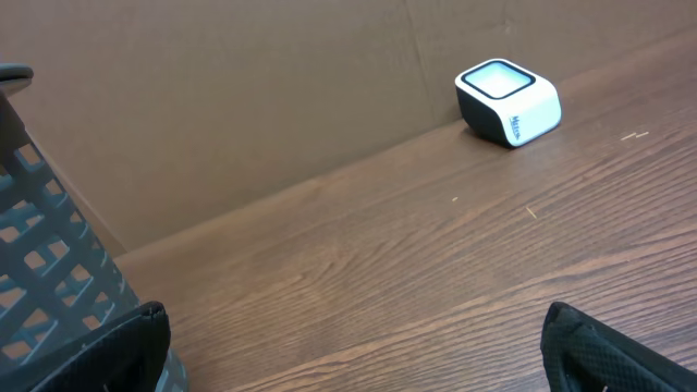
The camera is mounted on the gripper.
How far are the fingers' ends from the white square barcode scanner at (506, 97)? [centimeters] No need to be exact. -> 45 centimeters
